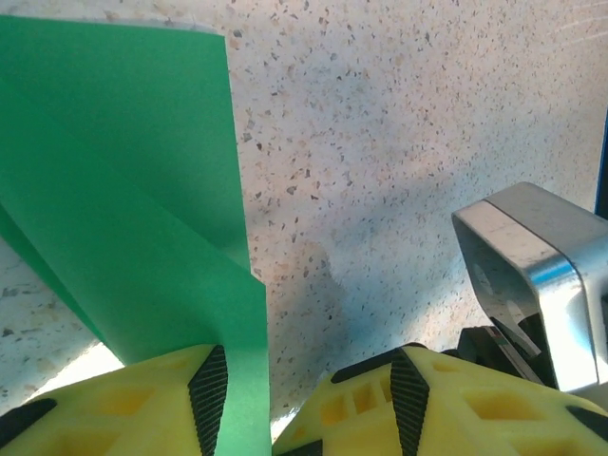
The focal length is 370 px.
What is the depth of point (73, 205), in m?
0.085
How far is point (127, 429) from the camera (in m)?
0.056
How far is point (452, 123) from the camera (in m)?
0.209
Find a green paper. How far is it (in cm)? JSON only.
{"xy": [121, 199], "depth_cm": 8.7}
